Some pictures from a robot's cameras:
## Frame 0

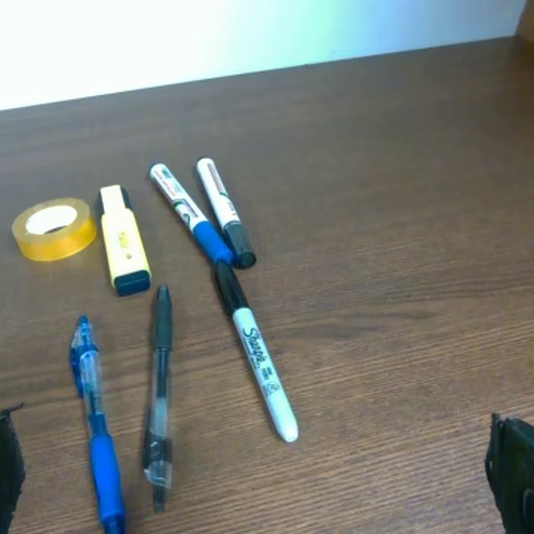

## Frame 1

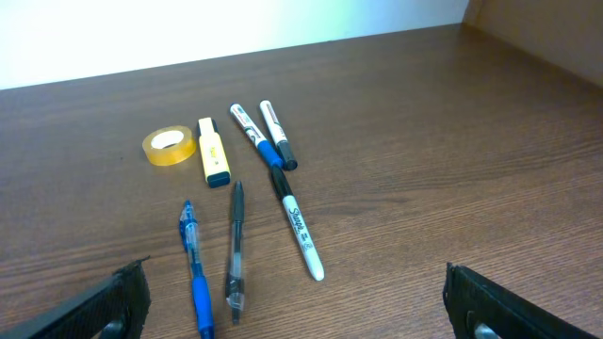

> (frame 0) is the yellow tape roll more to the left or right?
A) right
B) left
B) left
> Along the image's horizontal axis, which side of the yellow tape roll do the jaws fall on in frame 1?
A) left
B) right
B) right
